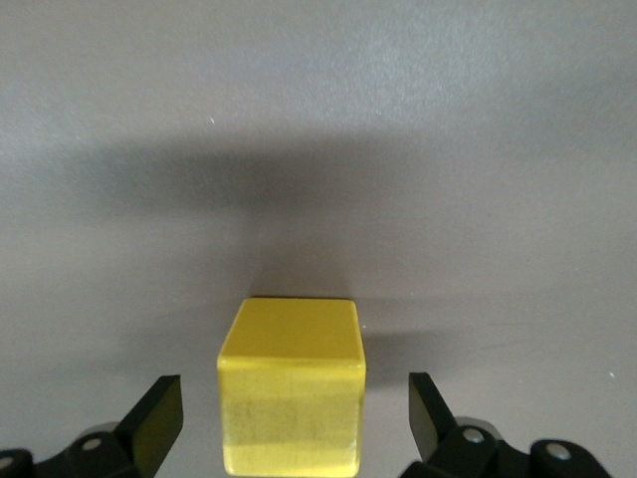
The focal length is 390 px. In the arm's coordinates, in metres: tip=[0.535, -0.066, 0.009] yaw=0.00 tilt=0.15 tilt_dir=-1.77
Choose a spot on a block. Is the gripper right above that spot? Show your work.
Block: pixel (291, 397)
Where the gripper would land: (295, 380)
Gap right in the picture: about 0.002 m
Gap up in the picture: about 0.019 m (measured in the arm's xy plane; from this camera angle, the point appears below the landing spot)
Picture right, in the arm's axes = (cos(yaw), sin(yaw)) = (cos(0.00), sin(0.00)) = (1.000, 0.000)
Picture up, in the arm's axes = (-sin(yaw), cos(yaw)) = (0.000, 1.000)
Move = gap right * picture right + gap up * picture up = 0.002 * (1.000, 0.000) + 0.019 * (0.000, 1.000) = (0.002, 0.019) m
Goal = tip + move = (0.535, -0.066) + (0.002, 0.019) = (0.537, -0.047) m
Distance to move = sqrt(0.002^2 + 0.019^2) = 0.019 m
Lined up (within 0.02 m)? 0.019 < 0.02, so yes
